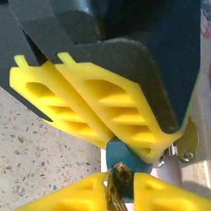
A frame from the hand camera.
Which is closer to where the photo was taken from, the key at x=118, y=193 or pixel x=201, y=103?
That's the key at x=118, y=193.
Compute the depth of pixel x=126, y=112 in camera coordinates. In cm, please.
7.6 cm from the camera.
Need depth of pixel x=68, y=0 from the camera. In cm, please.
The camera is 4.3 cm from pixel x=68, y=0.
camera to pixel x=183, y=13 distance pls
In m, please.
I'd estimate 0.065 m.
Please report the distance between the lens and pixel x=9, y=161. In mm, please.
Approximately 154 mm.
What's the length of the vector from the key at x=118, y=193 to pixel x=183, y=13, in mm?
They're about 60 mm apart.
